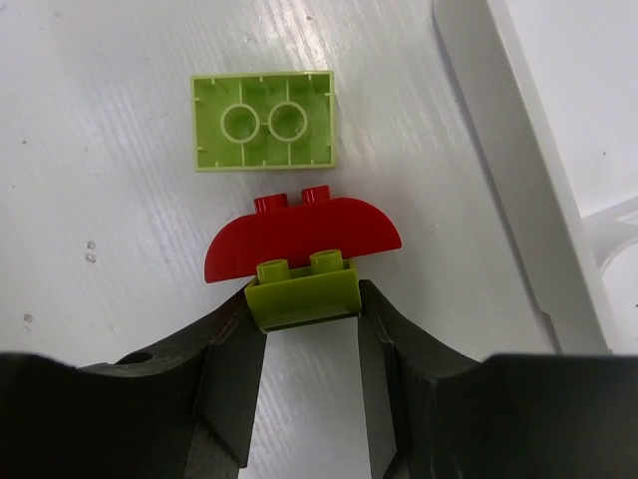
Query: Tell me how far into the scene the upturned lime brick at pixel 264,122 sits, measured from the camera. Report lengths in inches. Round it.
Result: The camera is 5 in from the upturned lime brick at pixel 264,122.
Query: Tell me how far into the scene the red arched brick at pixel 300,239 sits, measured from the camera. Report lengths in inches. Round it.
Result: The camera is 5 in from the red arched brick at pixel 300,239.
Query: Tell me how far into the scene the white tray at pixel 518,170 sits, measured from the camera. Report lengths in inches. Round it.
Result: The camera is 5 in from the white tray at pixel 518,170.
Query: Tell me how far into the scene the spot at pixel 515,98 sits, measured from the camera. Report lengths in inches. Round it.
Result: The camera is 4 in from the spot at pixel 515,98.
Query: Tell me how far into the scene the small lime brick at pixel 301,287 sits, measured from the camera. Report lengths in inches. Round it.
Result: The camera is 4 in from the small lime brick at pixel 301,287.
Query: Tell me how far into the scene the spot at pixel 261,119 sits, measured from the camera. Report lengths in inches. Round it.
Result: The camera is 5 in from the spot at pixel 261,119.
